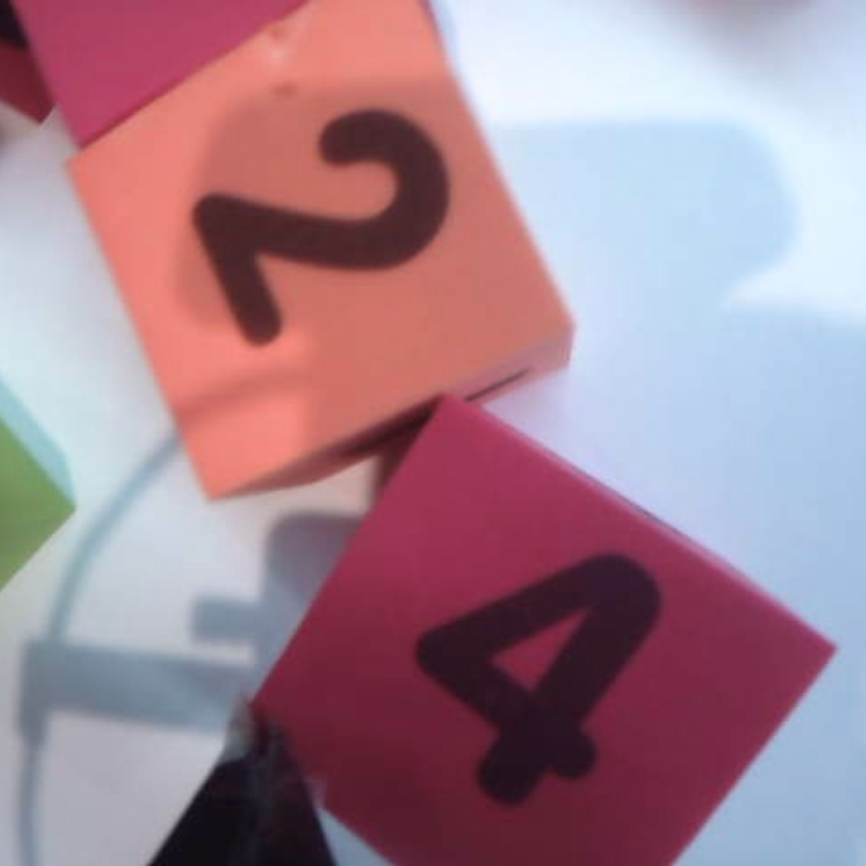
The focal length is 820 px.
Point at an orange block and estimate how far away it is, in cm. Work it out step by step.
Position in the image: (320, 251)
Edges: (136, 321), (489, 158)
Span in pixels = √((489 − 136)² + (321 − 158)²) = 389 px
Real span ≈ 4.9 cm
Depth = focal length × real span ÷ span in pixels = 820 × 4.9 ÷ 389 = 10.3 cm
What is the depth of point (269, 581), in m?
0.156
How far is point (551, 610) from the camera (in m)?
0.095
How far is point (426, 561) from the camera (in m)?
0.099
